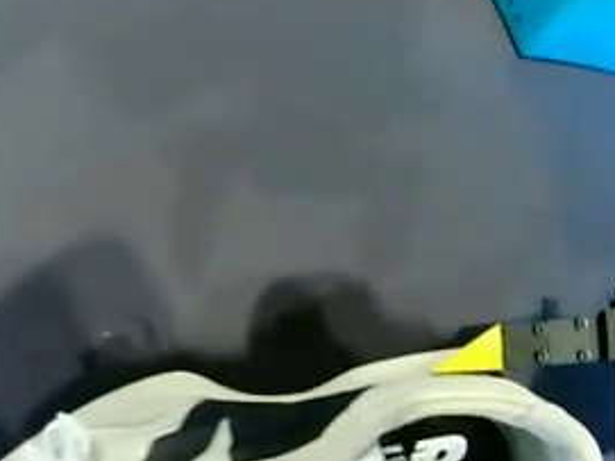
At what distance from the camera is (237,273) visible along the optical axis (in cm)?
25.0

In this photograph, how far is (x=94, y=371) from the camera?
23.0 cm

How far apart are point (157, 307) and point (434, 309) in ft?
0.490

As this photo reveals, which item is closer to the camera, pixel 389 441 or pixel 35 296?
pixel 389 441

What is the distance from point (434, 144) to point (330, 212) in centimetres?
7.9

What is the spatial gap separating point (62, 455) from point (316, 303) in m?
0.146

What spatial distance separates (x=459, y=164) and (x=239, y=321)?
15.8cm

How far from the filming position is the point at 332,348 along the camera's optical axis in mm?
246

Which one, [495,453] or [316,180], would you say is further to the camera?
[316,180]

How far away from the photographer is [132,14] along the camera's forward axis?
11.15 inches

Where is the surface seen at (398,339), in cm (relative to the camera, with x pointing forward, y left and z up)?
(25.0, -4.9, -5.6)

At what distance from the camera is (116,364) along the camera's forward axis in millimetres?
233

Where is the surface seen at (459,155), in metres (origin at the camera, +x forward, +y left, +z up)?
(0.279, -0.091, 0.048)

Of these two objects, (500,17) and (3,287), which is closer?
(3,287)

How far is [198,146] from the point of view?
0.264 m

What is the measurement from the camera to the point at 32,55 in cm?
27.2

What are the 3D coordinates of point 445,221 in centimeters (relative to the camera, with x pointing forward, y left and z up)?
(26.8, -7.9, 0.8)

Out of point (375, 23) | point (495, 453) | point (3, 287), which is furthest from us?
point (375, 23)

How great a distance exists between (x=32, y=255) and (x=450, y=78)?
0.898 feet

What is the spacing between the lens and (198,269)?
24.8 cm

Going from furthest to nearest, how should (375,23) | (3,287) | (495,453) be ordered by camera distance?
(375,23) → (3,287) → (495,453)

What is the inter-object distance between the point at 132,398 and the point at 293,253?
11.2cm

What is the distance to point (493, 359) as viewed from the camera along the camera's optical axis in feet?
0.654
